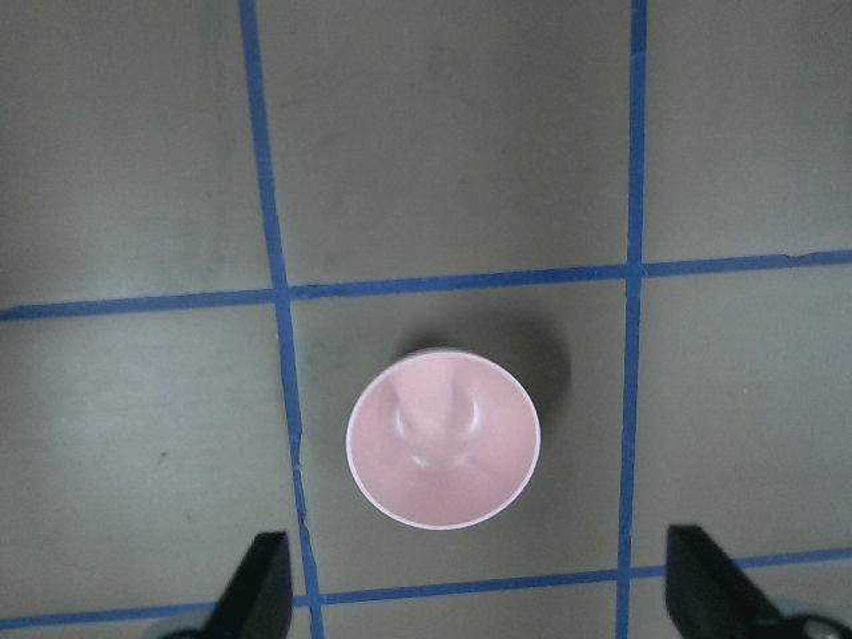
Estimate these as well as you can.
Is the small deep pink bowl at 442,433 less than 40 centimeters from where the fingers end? Yep
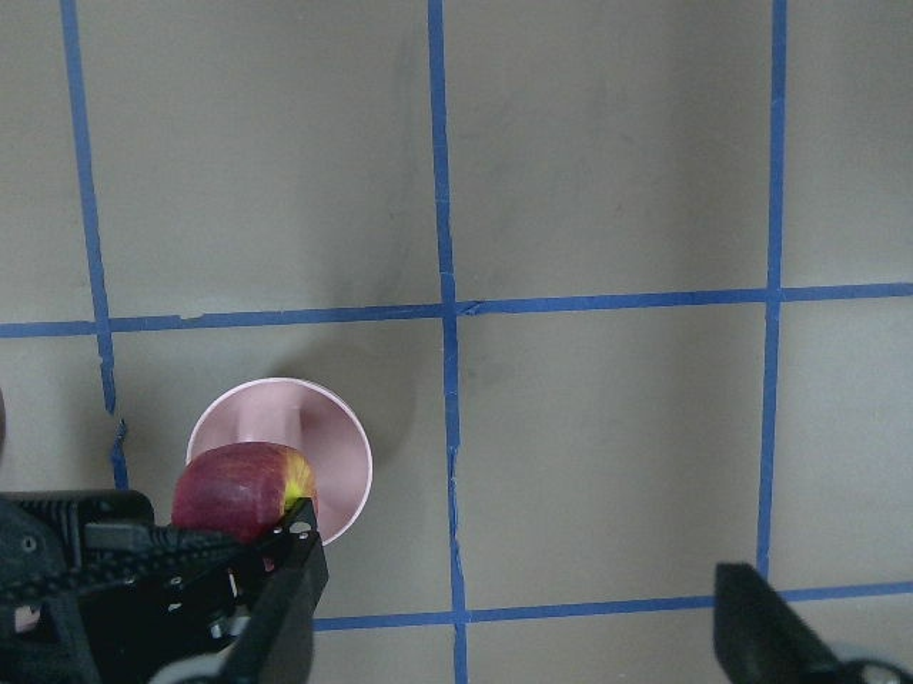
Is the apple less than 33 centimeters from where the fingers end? Yep
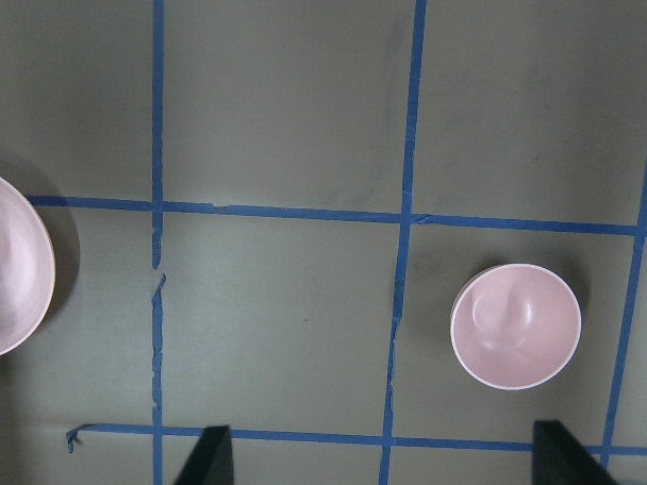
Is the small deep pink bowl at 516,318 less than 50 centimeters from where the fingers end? Yep
